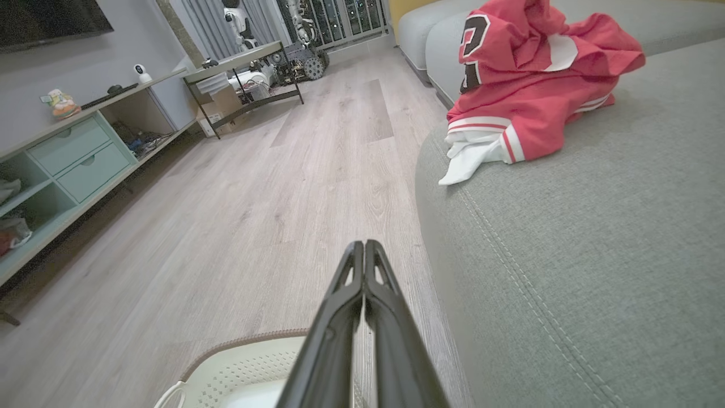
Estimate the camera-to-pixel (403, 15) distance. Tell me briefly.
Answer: 244.6 cm.
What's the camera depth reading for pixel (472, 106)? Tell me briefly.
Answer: About 35.7 cm.
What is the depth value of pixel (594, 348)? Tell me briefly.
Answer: Around 18.3 cm.
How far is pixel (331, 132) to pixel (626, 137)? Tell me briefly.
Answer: Approximately 143.3 cm.
